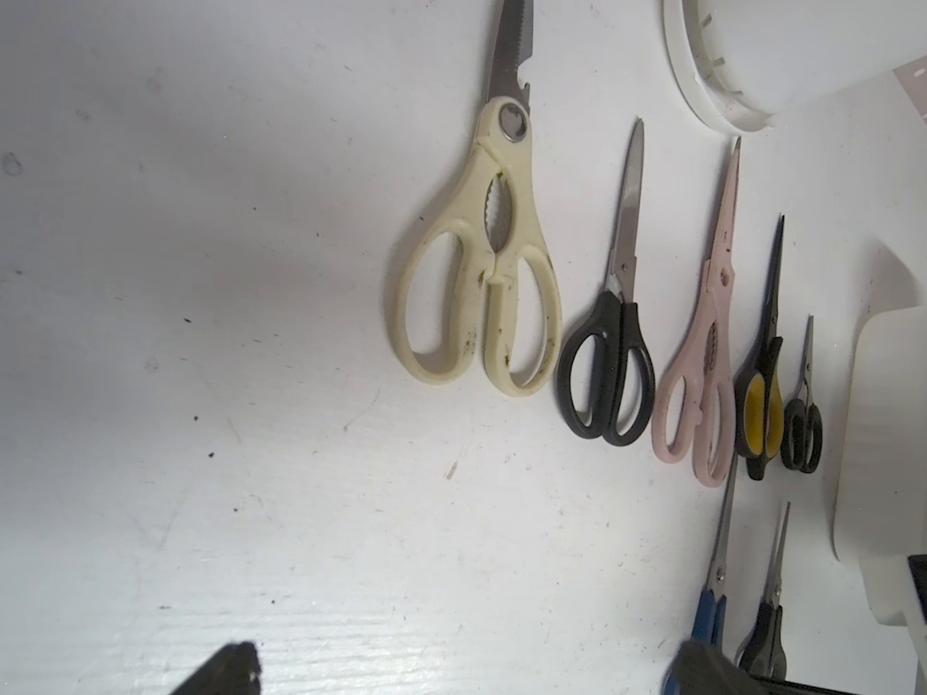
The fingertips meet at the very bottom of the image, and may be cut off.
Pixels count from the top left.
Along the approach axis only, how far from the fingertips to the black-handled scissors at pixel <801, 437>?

about 24.4 centimeters

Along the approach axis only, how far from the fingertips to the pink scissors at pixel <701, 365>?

about 20.1 centimeters

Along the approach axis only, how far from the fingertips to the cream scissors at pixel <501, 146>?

about 16.1 centimeters

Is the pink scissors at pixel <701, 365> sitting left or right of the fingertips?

right

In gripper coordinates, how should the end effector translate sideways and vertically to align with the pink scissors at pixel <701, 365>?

right: 14.4 centimeters, down: 2.2 centimeters

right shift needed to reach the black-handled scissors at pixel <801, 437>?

yes

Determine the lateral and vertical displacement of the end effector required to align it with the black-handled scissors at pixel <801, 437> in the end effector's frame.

right: 25.8 centimeters, down: 9.6 centimeters

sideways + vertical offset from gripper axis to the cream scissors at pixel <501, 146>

right: 1.4 centimeters, up: 9.0 centimeters

